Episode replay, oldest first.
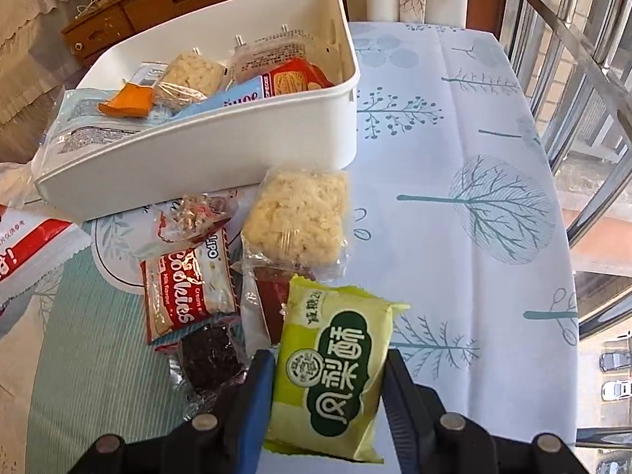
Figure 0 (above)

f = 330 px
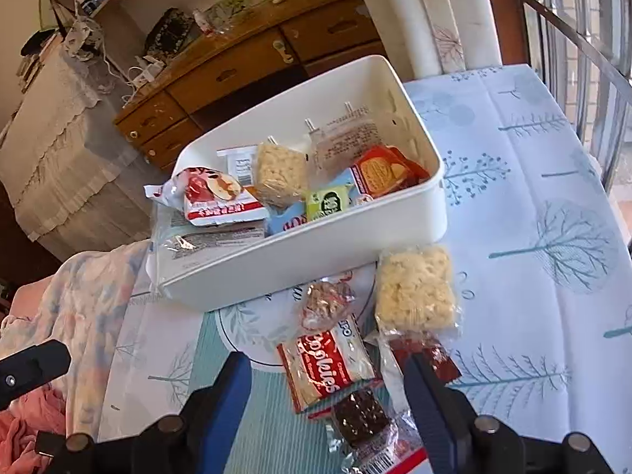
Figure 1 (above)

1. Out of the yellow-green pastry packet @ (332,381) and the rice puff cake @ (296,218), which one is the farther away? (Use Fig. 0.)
The rice puff cake, by depth.
